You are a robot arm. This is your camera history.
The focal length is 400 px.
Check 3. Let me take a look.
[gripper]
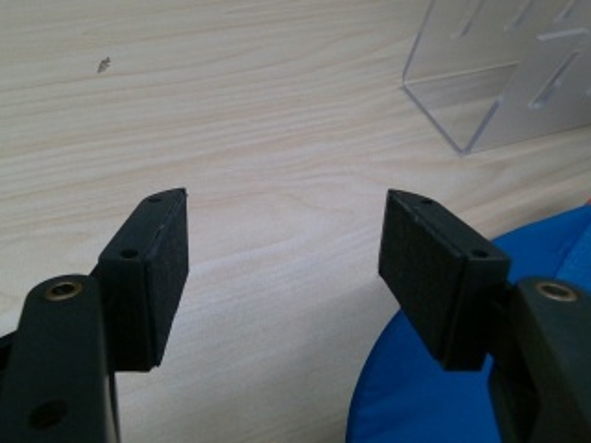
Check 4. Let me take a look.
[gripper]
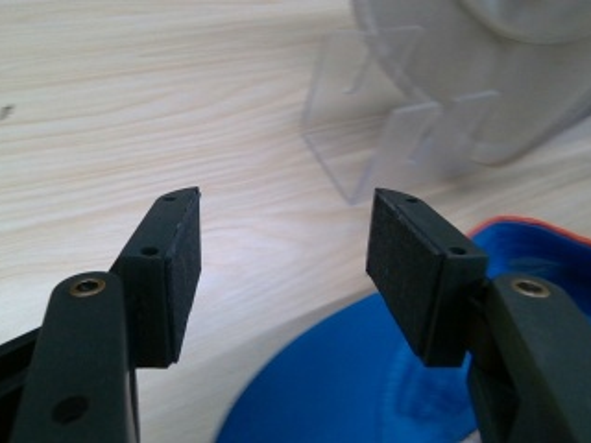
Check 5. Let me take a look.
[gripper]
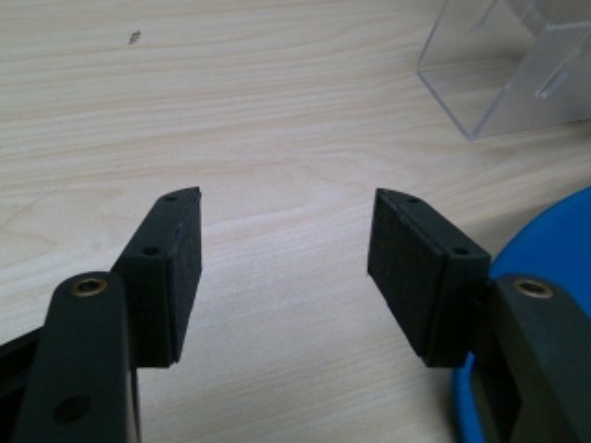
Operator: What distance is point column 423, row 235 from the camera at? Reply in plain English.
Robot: About 8.9 centimeters from the camera.
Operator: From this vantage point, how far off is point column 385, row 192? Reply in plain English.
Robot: Around 11.1 centimeters.
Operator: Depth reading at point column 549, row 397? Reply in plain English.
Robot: Looks like 5.4 centimeters.
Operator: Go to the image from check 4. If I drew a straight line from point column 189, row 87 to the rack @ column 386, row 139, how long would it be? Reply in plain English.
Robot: Straight line: 14.8 centimeters.
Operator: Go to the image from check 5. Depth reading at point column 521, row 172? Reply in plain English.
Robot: Looks like 22.8 centimeters.
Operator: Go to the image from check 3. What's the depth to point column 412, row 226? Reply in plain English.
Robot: 9.5 centimeters.
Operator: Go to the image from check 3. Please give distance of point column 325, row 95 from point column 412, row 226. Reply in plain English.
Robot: 16.4 centimeters
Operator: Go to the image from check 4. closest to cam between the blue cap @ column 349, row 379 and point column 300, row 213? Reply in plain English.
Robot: The blue cap @ column 349, row 379 is closer to the camera.
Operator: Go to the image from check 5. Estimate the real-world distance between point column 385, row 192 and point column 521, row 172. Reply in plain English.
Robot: Just about 15.3 centimeters.
